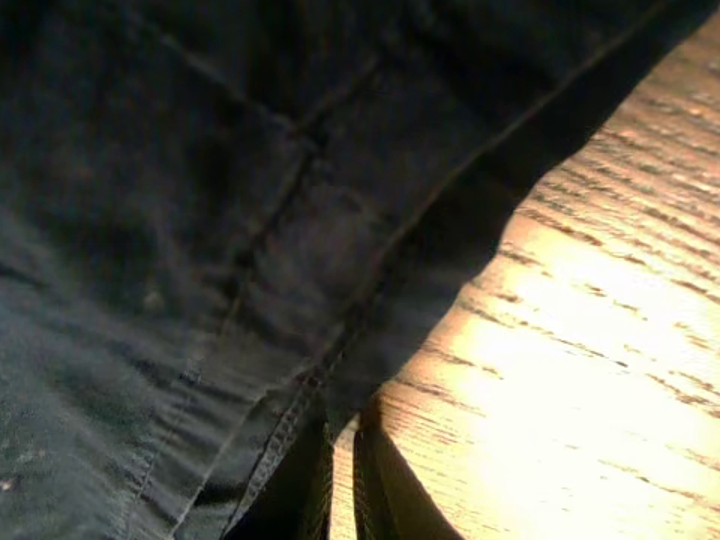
In this image, the depth of pixel (641, 266) is roughly 7 centimeters.
In this image, the depth of pixel (140, 77) is roughly 6 centimeters.
In this image, the depth of pixel (341, 125) is roughly 7 centimeters.
